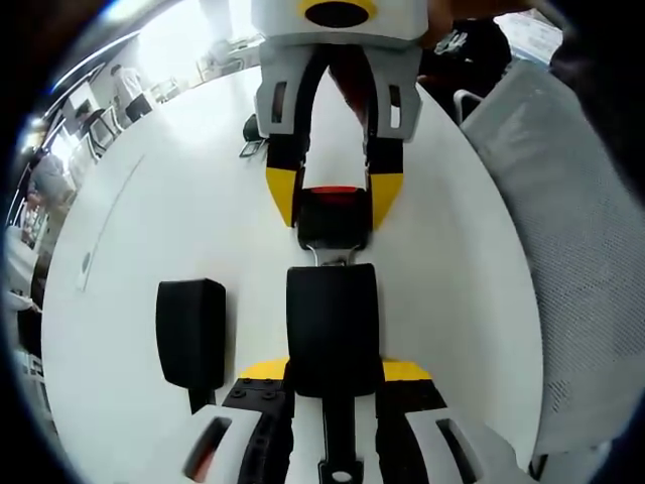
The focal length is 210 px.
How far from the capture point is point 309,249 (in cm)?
14.8

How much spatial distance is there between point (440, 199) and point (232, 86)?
494 millimetres

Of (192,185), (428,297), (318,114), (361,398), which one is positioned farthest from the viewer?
(318,114)

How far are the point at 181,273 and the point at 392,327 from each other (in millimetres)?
169

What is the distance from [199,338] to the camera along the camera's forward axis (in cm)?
10.2

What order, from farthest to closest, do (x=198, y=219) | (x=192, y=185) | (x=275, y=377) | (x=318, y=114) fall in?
1. (x=318, y=114)
2. (x=192, y=185)
3. (x=198, y=219)
4. (x=275, y=377)

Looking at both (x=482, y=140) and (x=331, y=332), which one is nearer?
(x=331, y=332)

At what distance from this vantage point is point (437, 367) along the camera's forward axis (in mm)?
114

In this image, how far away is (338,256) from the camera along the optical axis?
0.14m

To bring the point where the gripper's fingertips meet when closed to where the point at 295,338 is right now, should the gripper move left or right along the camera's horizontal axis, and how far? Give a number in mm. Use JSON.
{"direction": "left", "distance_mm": 21}

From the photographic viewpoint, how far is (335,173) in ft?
0.60

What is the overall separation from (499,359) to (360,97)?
0.709 feet

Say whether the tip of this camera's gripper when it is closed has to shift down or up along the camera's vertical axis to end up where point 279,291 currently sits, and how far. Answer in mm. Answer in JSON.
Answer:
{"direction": "up", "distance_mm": 34}

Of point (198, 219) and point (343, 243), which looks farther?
point (198, 219)

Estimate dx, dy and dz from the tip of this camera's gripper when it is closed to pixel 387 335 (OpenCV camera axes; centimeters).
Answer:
(3.2, -0.8, 1.0)

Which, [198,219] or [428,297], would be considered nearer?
[428,297]

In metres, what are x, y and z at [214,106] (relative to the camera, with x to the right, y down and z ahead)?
(-0.222, -0.283, 0.285)

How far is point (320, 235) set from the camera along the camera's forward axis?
0.456ft

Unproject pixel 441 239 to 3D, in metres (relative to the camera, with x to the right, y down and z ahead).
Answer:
(0.087, -0.013, 0.152)

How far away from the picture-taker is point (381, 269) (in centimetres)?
14.4

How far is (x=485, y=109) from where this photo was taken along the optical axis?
0.19 m

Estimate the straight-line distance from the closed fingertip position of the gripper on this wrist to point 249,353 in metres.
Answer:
0.06

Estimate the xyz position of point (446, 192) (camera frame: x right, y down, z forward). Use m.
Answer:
(0.109, -0.060, 0.173)

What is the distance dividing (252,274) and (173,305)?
6.1 cm

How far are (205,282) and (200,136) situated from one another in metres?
0.26

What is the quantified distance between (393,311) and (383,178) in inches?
3.34

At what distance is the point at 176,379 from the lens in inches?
3.75
